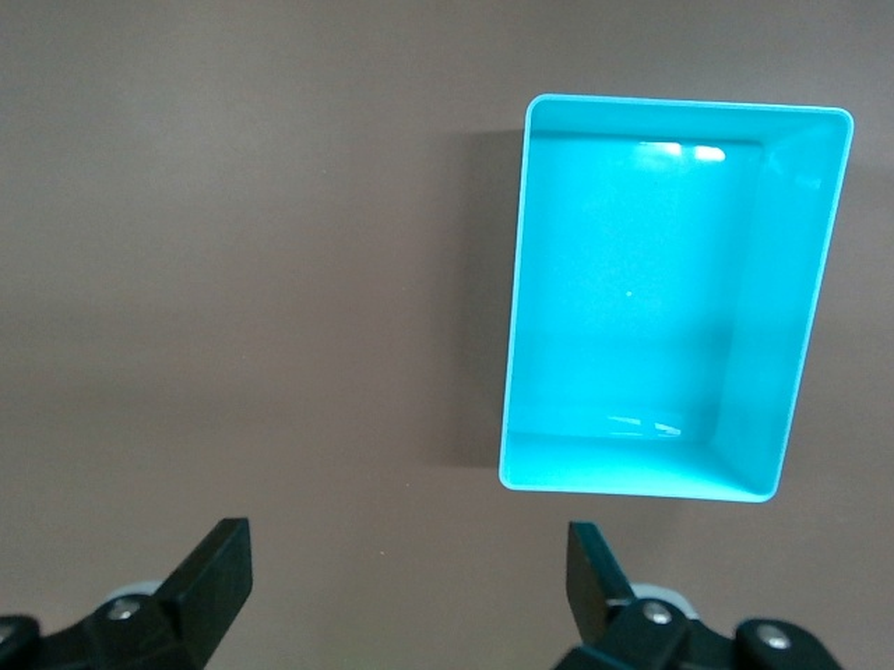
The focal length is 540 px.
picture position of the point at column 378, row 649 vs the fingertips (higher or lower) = lower
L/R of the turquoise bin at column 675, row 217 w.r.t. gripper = right
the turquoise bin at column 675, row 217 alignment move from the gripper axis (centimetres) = 23 right; 13 up
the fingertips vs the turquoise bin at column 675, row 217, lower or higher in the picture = lower
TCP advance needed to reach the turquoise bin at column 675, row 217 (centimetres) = 36
